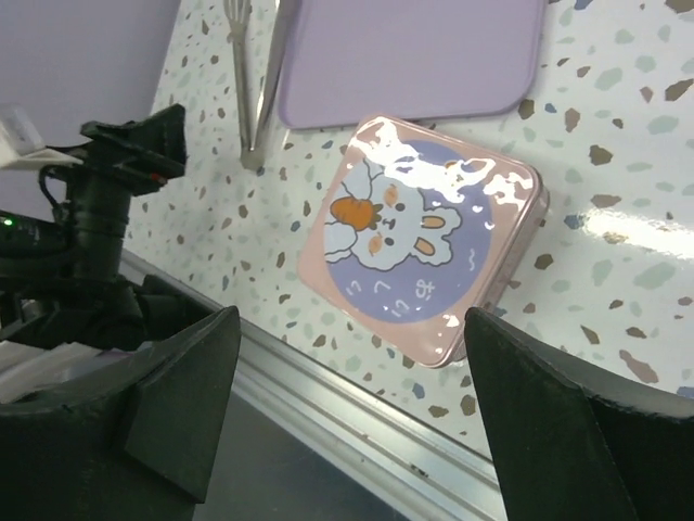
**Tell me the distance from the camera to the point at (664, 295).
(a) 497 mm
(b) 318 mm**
b

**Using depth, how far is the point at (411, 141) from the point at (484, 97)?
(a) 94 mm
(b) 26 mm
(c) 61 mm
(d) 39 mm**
a

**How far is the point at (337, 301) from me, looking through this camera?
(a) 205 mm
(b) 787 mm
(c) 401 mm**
c

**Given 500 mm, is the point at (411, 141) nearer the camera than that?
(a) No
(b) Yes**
b

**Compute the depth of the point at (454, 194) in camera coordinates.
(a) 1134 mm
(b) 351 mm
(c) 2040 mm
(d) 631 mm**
b

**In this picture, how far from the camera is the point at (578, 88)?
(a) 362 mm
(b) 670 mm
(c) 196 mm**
a

